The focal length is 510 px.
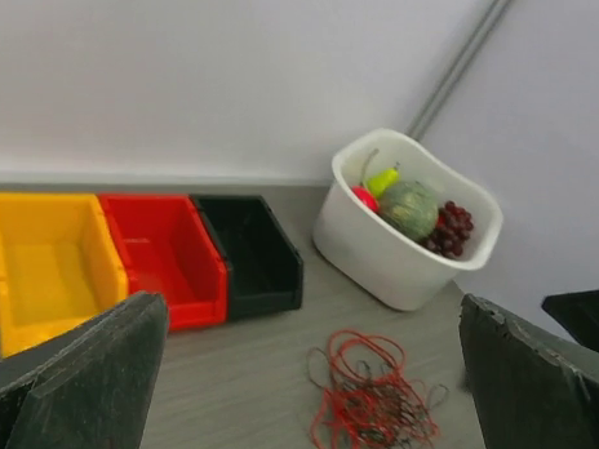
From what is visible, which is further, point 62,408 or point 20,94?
point 20,94

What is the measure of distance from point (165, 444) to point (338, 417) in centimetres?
21.4

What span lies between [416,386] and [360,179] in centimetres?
41.5

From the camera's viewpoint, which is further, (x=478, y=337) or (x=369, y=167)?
(x=369, y=167)

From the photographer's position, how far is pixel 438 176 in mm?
1012

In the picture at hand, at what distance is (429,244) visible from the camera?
90.0 centimetres

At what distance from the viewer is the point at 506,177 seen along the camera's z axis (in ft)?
3.085

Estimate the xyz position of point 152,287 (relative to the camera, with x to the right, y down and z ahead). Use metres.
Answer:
(-0.186, 0.080, 0.653)

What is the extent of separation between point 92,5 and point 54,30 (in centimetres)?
5.3

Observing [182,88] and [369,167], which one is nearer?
[182,88]

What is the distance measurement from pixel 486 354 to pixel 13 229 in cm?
60.3

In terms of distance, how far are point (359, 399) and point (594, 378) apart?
60.4cm

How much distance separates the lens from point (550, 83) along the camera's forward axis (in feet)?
2.853

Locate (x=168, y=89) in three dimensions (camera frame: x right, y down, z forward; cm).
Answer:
(-18.9, -19.5, 74.7)

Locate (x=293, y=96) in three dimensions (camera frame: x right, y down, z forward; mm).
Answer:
(-9, -218, 873)

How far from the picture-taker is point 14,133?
0.683 meters

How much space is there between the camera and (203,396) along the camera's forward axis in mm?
571

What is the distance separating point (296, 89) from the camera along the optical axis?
866mm

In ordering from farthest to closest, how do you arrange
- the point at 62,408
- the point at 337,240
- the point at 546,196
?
the point at 546,196
the point at 337,240
the point at 62,408

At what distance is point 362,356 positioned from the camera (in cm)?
71.9

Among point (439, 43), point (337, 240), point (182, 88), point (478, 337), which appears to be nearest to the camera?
point (478, 337)

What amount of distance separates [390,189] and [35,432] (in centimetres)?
87.2

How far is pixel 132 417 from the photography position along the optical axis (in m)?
0.121
